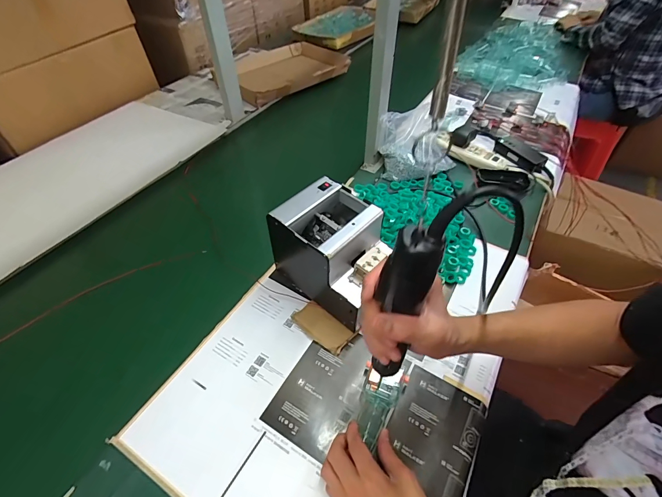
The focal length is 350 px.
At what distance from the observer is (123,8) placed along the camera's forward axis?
108.3 cm

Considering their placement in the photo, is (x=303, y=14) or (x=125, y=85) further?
(x=303, y=14)

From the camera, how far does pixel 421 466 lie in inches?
17.20

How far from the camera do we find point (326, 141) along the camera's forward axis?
1299 millimetres

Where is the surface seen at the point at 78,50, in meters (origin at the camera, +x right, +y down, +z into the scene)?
(-0.767, -0.601, 1.048)

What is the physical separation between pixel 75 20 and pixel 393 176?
103.9 centimetres

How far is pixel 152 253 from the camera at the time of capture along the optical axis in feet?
2.600

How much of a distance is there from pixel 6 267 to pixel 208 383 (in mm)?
555

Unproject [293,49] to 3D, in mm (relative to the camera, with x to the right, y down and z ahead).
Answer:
(-140, -748, 1296)

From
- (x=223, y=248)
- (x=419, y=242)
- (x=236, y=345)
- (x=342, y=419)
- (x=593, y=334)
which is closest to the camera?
(x=419, y=242)

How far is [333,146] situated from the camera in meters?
1.329

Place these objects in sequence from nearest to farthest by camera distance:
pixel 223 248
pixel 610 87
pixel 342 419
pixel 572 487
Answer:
1. pixel 572 487
2. pixel 342 419
3. pixel 223 248
4. pixel 610 87

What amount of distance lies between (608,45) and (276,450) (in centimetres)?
176.0

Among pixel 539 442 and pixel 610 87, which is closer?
pixel 539 442

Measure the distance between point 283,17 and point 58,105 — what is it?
3.854 feet

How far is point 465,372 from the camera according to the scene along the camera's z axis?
1.674 feet

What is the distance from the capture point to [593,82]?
1.382m

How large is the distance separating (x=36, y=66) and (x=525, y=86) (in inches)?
59.23

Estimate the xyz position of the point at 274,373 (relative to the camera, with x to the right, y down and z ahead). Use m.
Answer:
(-0.083, 0.183, 0.507)

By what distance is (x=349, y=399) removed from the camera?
48.5cm

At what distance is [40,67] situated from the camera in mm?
1001

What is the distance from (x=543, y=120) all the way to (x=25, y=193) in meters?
1.350

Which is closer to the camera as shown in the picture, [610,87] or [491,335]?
[491,335]
